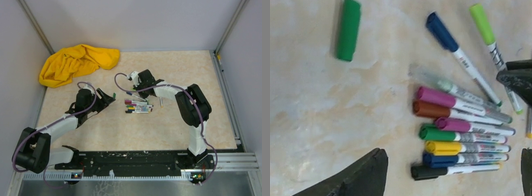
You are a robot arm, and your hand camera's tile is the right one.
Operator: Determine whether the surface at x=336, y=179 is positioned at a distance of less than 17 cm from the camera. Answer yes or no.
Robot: yes
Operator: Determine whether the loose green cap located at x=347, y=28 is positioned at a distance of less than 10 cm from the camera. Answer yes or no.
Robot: no
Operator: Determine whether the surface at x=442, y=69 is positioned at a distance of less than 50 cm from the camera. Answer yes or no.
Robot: yes
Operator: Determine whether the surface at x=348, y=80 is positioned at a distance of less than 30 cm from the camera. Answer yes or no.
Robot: yes
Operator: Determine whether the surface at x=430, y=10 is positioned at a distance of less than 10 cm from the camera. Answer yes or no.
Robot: no
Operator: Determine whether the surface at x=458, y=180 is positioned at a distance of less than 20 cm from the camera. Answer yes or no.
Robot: no
